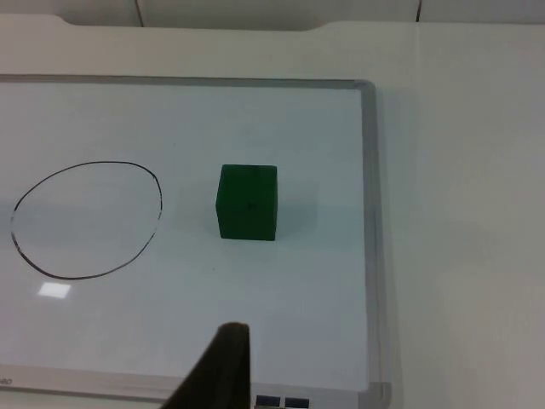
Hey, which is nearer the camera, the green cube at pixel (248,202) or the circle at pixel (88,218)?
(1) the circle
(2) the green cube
(2) the green cube
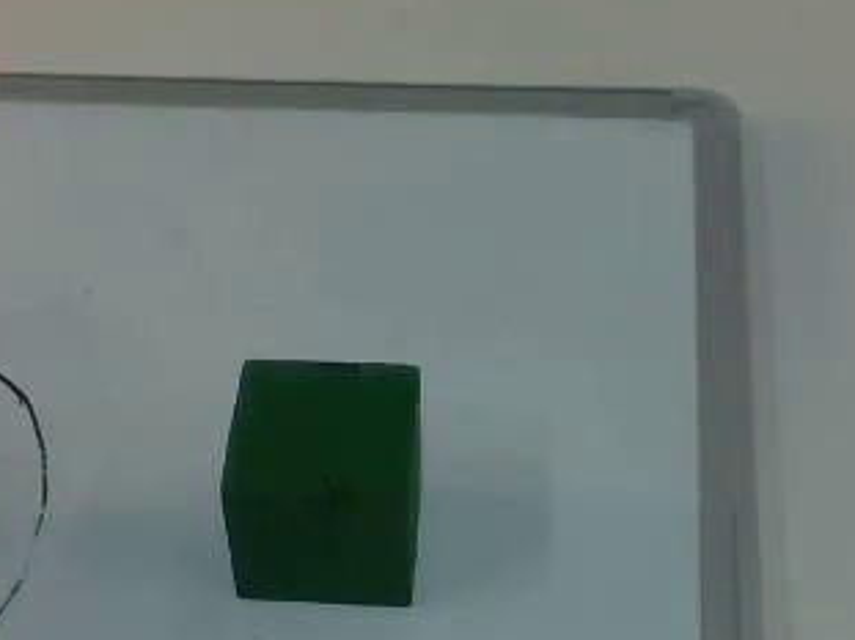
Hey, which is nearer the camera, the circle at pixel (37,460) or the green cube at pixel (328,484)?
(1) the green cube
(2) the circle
(1) the green cube
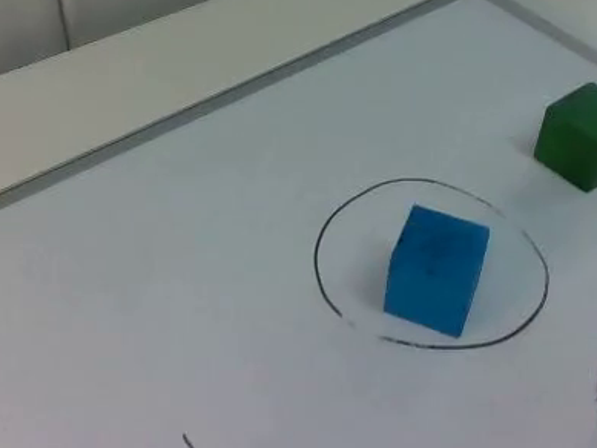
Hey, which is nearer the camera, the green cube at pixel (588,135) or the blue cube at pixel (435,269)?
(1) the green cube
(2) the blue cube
(2) the blue cube
